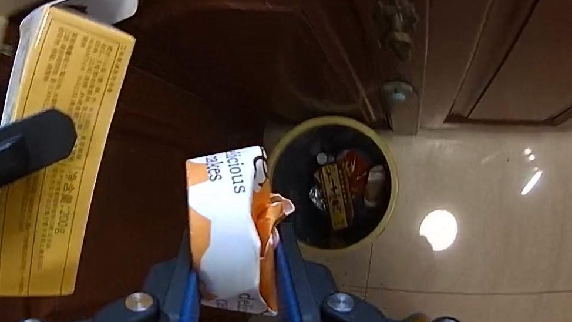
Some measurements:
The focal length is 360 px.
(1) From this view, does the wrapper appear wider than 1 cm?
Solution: yes
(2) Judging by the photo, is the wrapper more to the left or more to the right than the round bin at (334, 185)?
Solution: left
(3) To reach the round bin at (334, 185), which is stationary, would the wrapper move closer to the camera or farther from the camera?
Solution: farther
